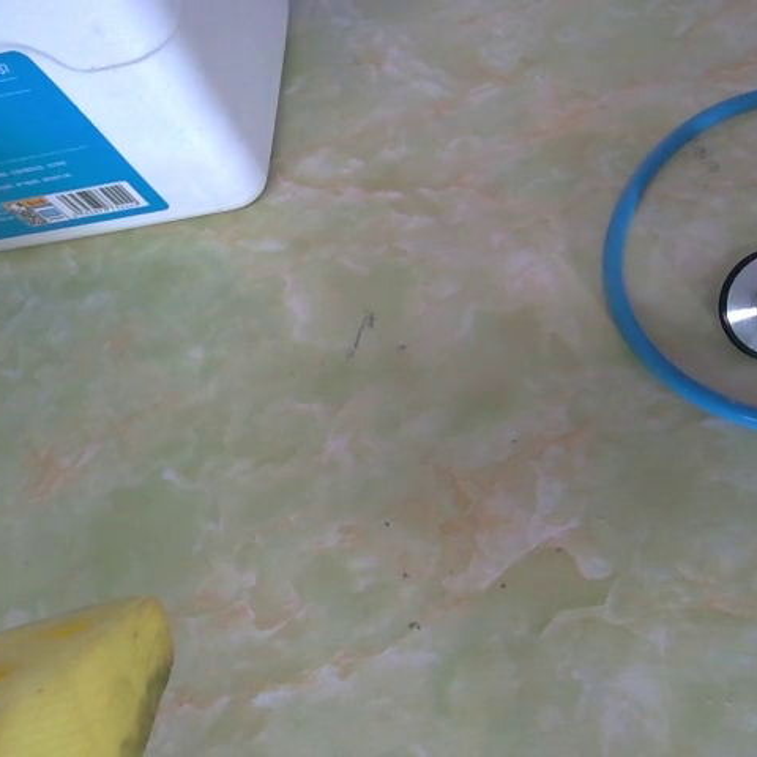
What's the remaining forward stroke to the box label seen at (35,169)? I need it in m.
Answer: 0.244
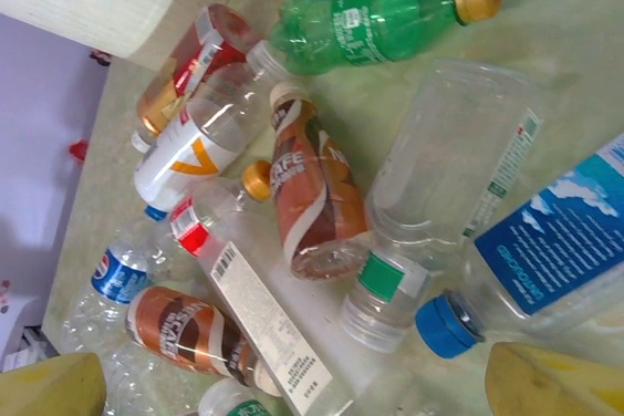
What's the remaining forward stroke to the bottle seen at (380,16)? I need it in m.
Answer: 0.218
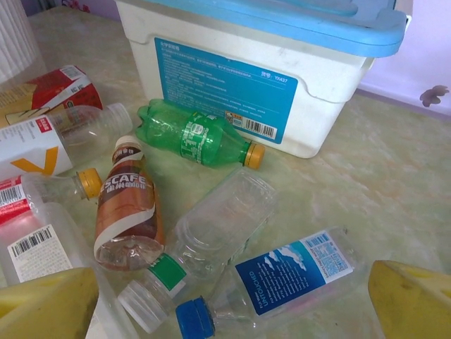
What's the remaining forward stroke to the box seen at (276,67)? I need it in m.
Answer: 0.234
